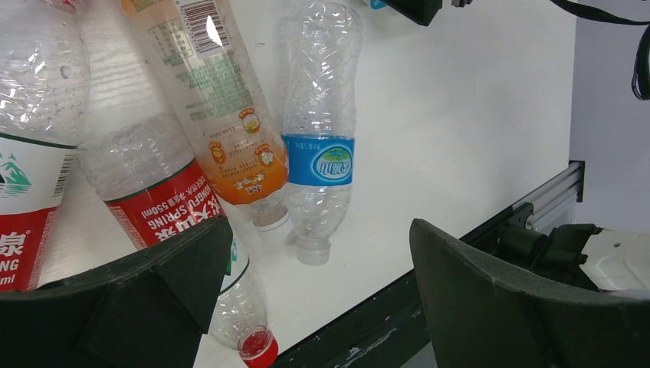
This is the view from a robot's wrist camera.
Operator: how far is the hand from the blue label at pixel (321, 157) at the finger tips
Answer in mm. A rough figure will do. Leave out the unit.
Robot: 129
